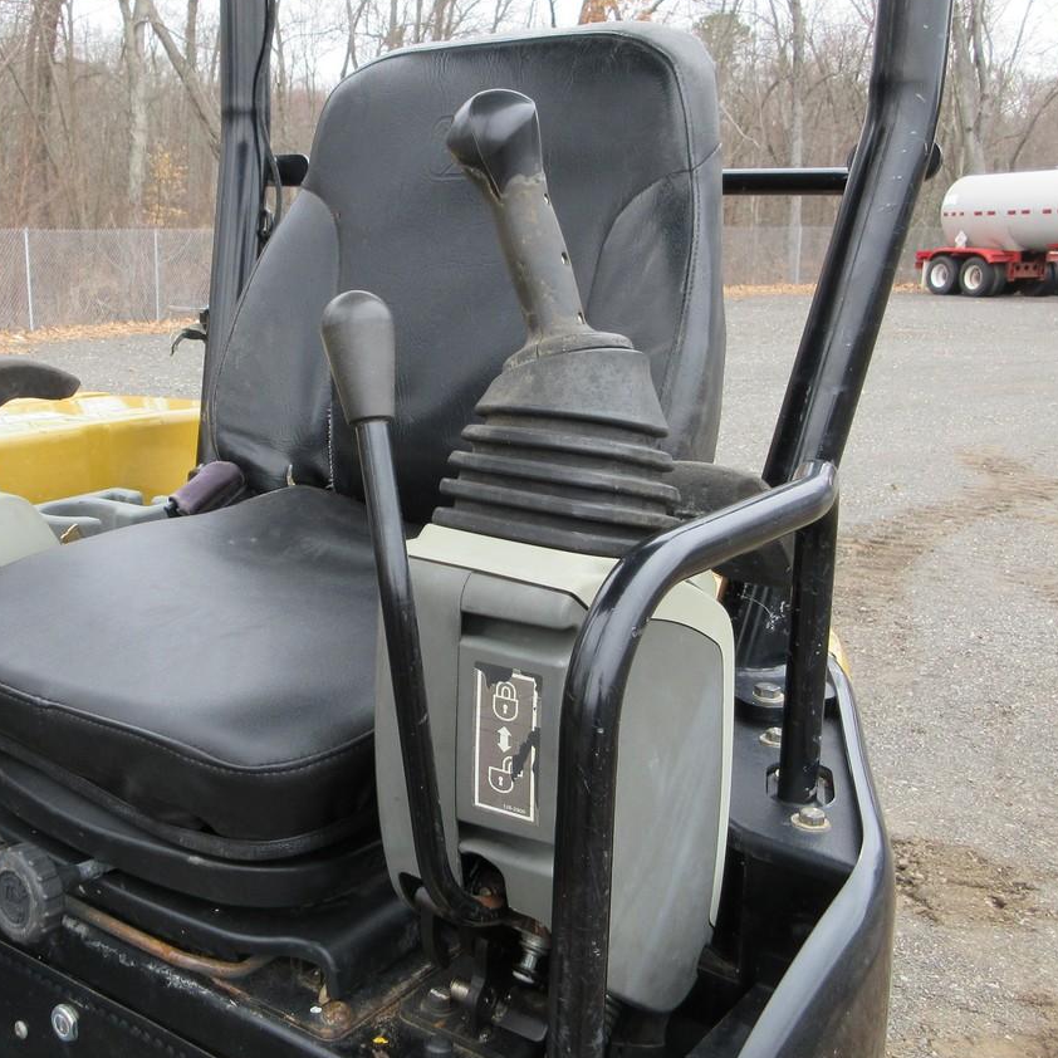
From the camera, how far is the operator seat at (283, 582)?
approximately 139.3 centimetres
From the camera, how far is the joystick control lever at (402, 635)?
approximately 92.0 centimetres
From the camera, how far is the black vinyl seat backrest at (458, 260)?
approximately 163.2 centimetres
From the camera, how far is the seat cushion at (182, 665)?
approximately 120.3 centimetres
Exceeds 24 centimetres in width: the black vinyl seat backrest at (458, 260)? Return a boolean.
true
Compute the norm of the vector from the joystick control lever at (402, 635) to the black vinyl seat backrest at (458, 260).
approximately 77.2 centimetres
